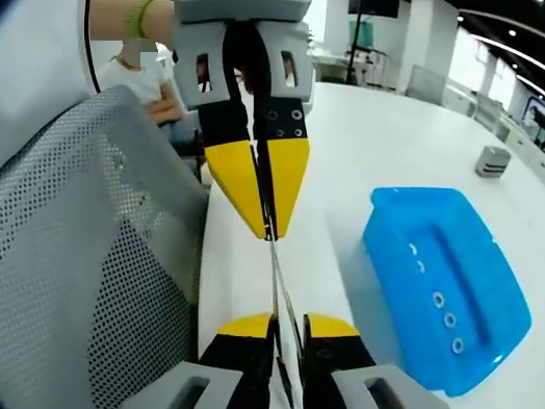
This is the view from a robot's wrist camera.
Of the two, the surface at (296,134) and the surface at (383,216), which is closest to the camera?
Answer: surface at (296,134)
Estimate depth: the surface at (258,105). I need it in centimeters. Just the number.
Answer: 10.3
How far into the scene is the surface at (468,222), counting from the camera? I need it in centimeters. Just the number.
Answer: 15.2
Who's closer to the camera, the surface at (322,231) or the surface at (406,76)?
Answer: surface at (322,231)
